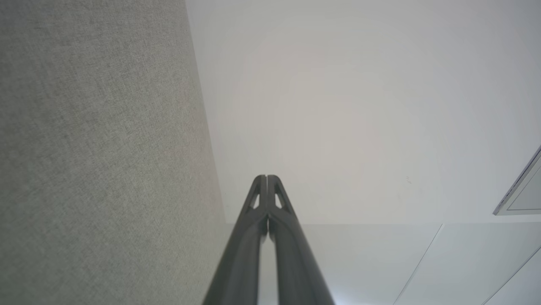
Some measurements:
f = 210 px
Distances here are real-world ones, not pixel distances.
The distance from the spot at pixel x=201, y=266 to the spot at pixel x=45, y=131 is 32.8 centimeters.
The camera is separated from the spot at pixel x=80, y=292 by 13.8 centimeters.
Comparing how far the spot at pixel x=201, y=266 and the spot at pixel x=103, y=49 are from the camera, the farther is the spot at pixel x=201, y=266.
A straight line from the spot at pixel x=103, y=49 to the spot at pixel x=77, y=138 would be 7.3 centimeters long.
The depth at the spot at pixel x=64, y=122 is 12.7 centimeters.
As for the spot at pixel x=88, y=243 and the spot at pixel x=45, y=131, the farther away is the spot at pixel x=88, y=243.
